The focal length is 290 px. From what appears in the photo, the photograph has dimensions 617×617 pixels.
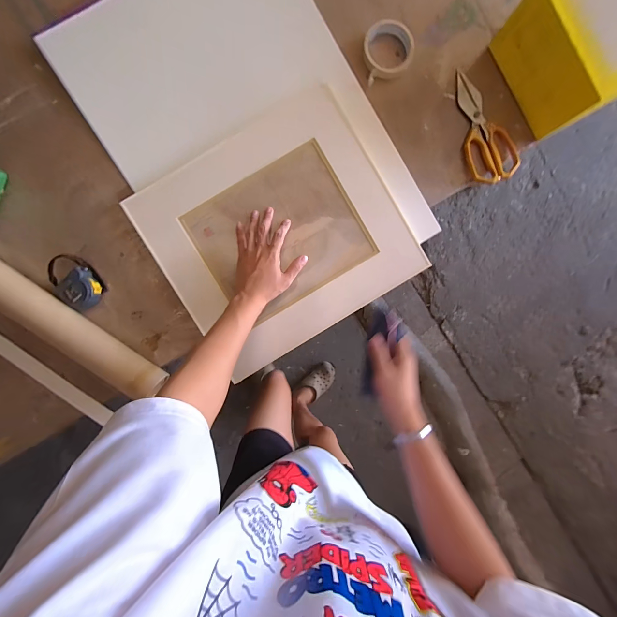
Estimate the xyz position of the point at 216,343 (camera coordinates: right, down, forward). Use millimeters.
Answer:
(-134, 51, 429)

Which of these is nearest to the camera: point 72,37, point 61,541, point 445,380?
point 61,541

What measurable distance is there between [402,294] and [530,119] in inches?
32.43

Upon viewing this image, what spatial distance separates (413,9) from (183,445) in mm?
827

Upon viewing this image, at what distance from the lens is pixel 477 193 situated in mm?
1331

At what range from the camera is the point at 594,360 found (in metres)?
1.393

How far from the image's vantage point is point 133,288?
550 millimetres

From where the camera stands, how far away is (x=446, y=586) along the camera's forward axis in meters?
0.338

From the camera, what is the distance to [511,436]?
4.534 ft

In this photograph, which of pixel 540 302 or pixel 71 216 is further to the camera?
pixel 540 302

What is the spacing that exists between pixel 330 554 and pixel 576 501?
1.837 m

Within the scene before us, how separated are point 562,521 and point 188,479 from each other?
6.483ft

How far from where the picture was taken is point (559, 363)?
1384 mm

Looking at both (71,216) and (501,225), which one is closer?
(71,216)

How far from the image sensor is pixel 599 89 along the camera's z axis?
17.80 inches

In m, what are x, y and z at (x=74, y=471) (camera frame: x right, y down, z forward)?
(-0.211, 0.147, 0.269)

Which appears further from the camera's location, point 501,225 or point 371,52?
point 501,225

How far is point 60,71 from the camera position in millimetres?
513

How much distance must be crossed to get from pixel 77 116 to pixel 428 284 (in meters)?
1.291

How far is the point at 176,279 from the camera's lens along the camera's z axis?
556 millimetres

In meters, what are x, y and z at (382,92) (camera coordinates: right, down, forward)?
(0.141, -0.412, 0.551)

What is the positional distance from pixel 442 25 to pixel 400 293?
918 millimetres

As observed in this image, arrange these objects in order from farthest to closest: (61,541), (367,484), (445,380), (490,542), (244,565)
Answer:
(445,380), (367,484), (490,542), (244,565), (61,541)
